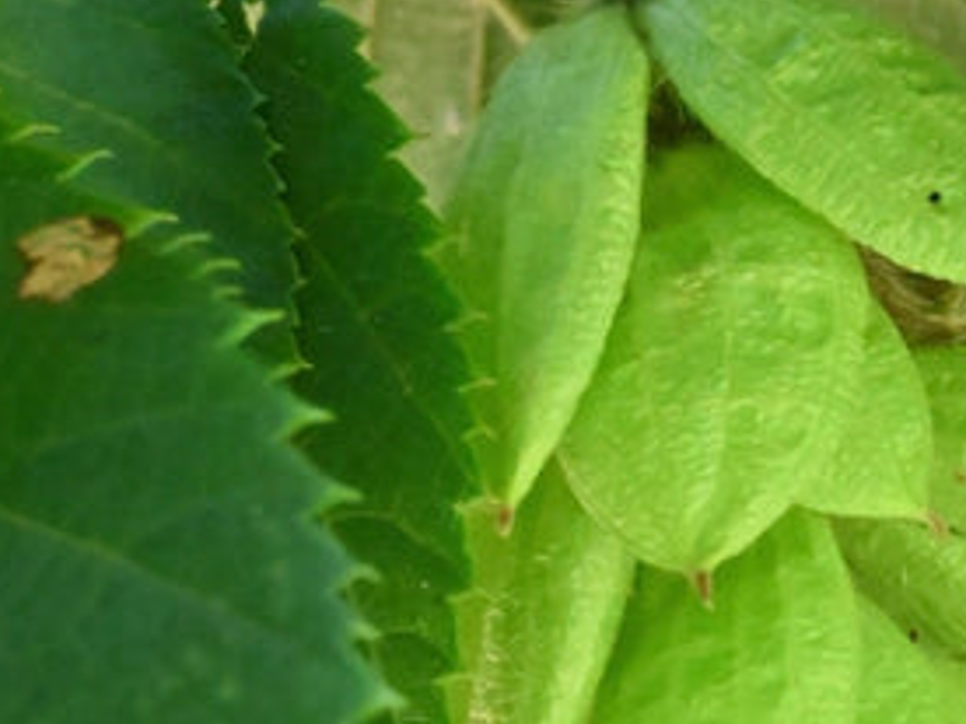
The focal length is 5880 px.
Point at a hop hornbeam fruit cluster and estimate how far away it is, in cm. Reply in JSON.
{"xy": [848, 697], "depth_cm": 19.4}
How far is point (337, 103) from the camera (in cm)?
20.5
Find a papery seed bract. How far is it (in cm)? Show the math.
Location: (547, 236)
Endpoints: (498, 498), (589, 12)
Span in pixels = sqrt((589 - 498)**2 + (498 - 12)**2) = 494 px
Real span ~ 1.7 cm
Depth = focal length * real span / span in pixels = 5880 * 1.7 / 494 = 20.2 cm
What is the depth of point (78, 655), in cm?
18.6
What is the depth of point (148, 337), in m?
0.188
